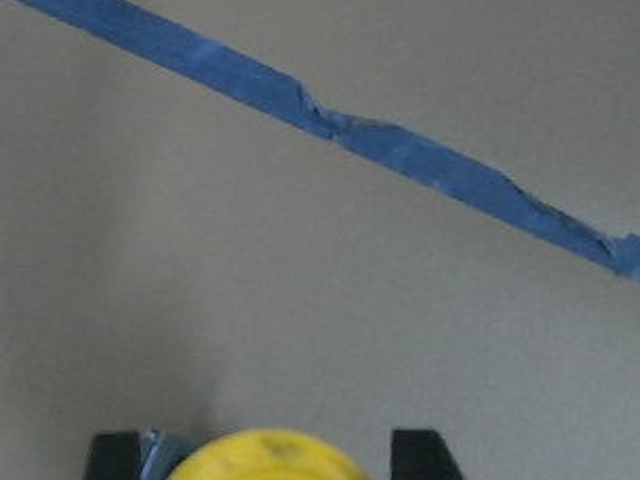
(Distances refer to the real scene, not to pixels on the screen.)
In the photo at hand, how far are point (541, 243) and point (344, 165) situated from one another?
0.160 ft

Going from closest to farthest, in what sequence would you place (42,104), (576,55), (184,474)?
(184,474) < (42,104) < (576,55)

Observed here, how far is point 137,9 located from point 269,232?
5.8 centimetres

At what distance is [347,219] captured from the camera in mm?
230

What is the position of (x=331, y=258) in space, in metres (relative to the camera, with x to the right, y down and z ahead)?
(0.003, 0.004, 0.231)

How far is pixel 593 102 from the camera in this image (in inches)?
9.33

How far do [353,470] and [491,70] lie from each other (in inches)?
4.22

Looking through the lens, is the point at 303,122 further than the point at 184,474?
Yes

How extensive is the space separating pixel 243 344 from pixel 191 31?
7.1cm

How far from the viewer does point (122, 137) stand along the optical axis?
0.22 meters

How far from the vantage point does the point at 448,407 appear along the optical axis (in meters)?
0.24

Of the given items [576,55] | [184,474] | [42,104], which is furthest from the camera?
[576,55]

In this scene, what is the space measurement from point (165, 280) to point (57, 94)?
48 millimetres

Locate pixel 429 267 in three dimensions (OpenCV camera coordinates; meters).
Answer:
(0.024, 0.006, 0.235)

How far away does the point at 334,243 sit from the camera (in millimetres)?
230

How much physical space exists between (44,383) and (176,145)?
0.06 m

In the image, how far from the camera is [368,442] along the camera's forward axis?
0.24 m

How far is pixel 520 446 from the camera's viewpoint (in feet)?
0.80

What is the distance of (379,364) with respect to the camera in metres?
0.24

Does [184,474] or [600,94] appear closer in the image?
[184,474]

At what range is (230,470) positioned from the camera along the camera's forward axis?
15.7 cm

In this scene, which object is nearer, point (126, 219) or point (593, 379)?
point (126, 219)

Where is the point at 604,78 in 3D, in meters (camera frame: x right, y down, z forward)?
(0.064, -0.037, 0.237)
